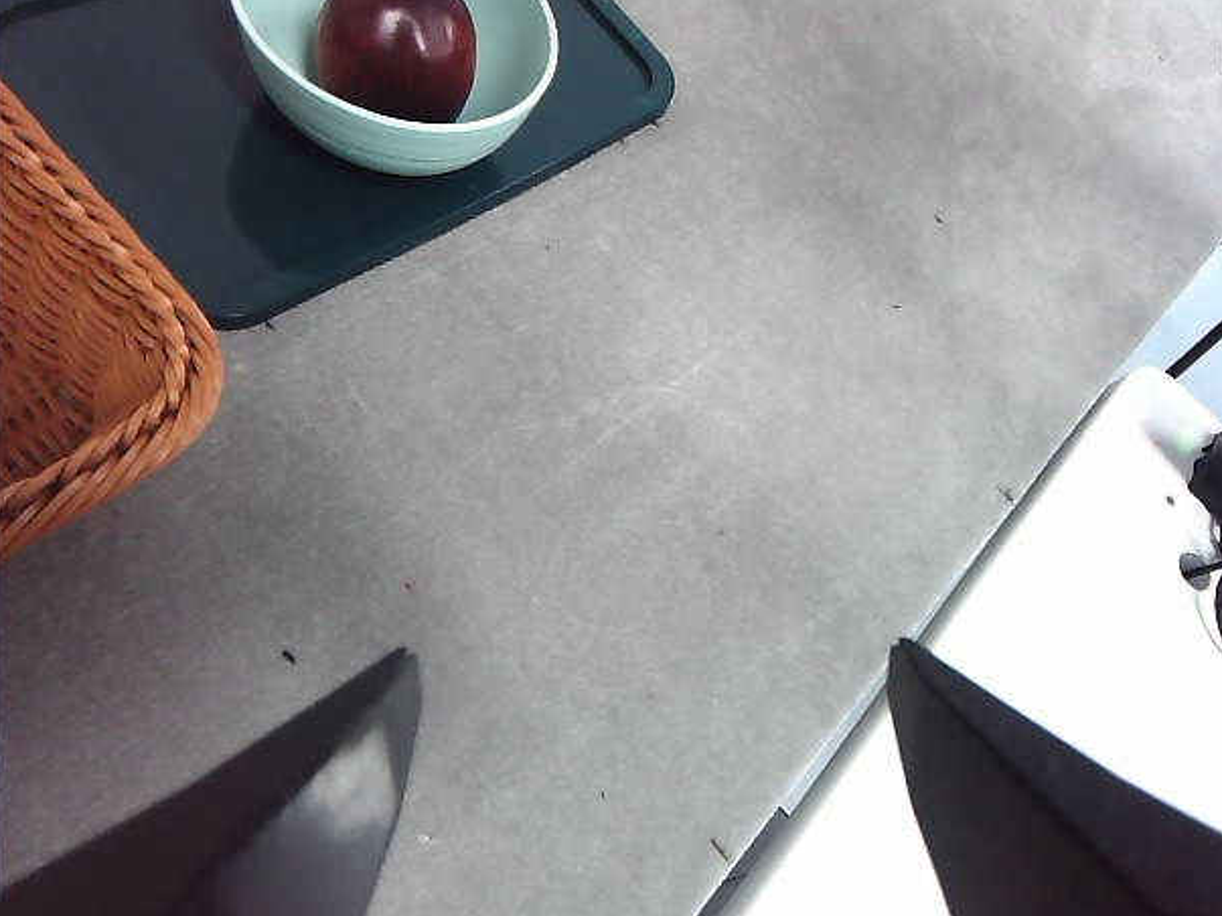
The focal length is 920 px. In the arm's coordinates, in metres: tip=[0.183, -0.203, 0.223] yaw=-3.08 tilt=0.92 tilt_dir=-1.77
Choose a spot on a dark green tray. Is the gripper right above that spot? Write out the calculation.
Dark green tray: pixel (122, 53)
Going straight down, the gripper lands at: (458, 851)
Offset right in the picture ≈ -0.160 m
Offset up in the picture ≈ 0.278 m
Picture right, in the arm's axes = (cos(yaw), sin(yaw)) = (cos(-3.08), sin(-3.08)) = (-0.998, -0.062)
Picture up, in the arm's axes = (-sin(yaw), cos(yaw)) = (0.062, -0.998)
Move = offset right · picture right + offset up · picture up = -0.160 · (-0.998, -0.062) + 0.278 · (0.062, -0.998) = (0.177, -0.268) m
New position = tip + move = (0.183, -0.203) + (0.177, -0.268) = (0.360, -0.471) m
Length of the move = √(0.177² + (-0.268)²) = 0.321 m
Lined up (within 0.02 m)? 0.321 ≥ 0.02, so no
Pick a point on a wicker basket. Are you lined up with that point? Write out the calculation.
Wicker basket: pixel (108, 365)
Going straight down, the gripper lands at: (458, 851)
Offset right in the picture ≈ -0.123 m
Offset up in the picture ≈ 0.127 m
Picture right, in the arm's axes = (cos(yaw), sin(yaw)) = (cos(-3.08), sin(-3.08)) = (-0.998, -0.062)
Picture up, in the arm's axes = (-sin(yaw), cos(yaw)) = (0.062, -0.998)
Move = offset right · picture right + offset up · picture up = -0.123 · (-0.998, -0.062) + 0.127 · (0.062, -0.998) = (0.131, -0.119) m
New position = tip + move = (0.183, -0.203) + (0.131, -0.119) = (0.314, -0.322) m
Length of the move = √(0.131² + (-0.119)²) = 0.177 m
Lined up (within 0.02 m)? 0.177 ≥ 0.02, so no
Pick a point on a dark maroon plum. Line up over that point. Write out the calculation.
Dark maroon plum: pixel (396, 33)
Going straight down, the gripper lands at: (458, 851)
Offset right in the picture ≈ -0.060 m
Offset up in the picture ≈ 0.268 m
Picture right, in the arm's axes = (cos(yaw), sin(yaw)) = (cos(-3.08), sin(-3.08)) = (-0.998, -0.062)
Picture up, in the arm's axes = (-sin(yaw), cos(yaw)) = (0.062, -0.998)
Move = offset right · picture right + offset up · picture up = -0.060 · (-0.998, -0.062) + 0.268 · (0.062, -0.998) = (0.076, -0.264) m
New position = tip + move = (0.183, -0.203) + (0.076, -0.264) = (0.259, -0.467) m
Length of the move = √(0.076² + (-0.264)²) = 0.275 m
Lined up before the move (within 0.02 m)? 0.275 ≥ 0.02, so no
